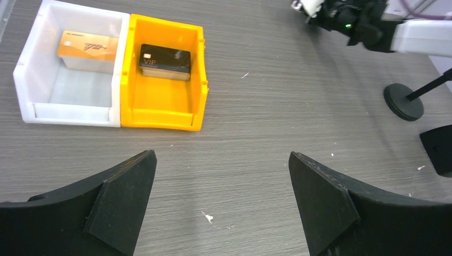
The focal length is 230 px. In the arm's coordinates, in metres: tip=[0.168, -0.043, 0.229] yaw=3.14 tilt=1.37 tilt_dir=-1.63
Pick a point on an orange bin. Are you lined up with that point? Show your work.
Orange bin: pixel (162, 101)
Spot straight below the gripper: (182, 210)
Gap right in the picture ~ -0.050 m
Gap up in the picture ~ 0.180 m
Picture right, in the arm's axes = (cos(yaw), sin(yaw)) = (cos(3.14), sin(3.14)) = (-1.000, 0.002)
Picture up, in the arm's axes = (-sin(yaw), cos(yaw)) = (-0.002, -1.000)
Move = gap right * picture right + gap up * picture up = -0.050 * (-1.000, 0.002) + 0.180 * (-0.002, -1.000) = (0.050, -0.180) m
Target = tip + move = (0.168, -0.043) + (0.050, -0.180) = (0.218, -0.223) m
Length of the move = sqrt(0.050**2 + (-0.180)**2) = 0.187 m
Lined up (within 0.02 m)? 0.187 >= 0.02, so no
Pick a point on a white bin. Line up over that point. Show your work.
White bin: pixel (66, 96)
Spot straight below the gripper: (182, 210)
Gap right in the picture ~ -0.196 m
Gap up in the picture ~ 0.164 m
Picture right, in the arm's axes = (cos(yaw), sin(yaw)) = (cos(3.14), sin(3.14)) = (-1.000, 0.002)
Picture up, in the arm's axes = (-sin(yaw), cos(yaw)) = (-0.002, -1.000)
Move = gap right * picture right + gap up * picture up = -0.196 * (-1.000, 0.002) + 0.164 * (-0.002, -1.000) = (0.196, -0.164) m
Target = tip + move = (0.168, -0.043) + (0.196, -0.164) = (0.364, -0.207) m
Length of the move = sqrt(0.196**2 + (-0.164)**2) = 0.256 m
Lined up before moving (within 0.02 m)? 0.256 >= 0.02, so no
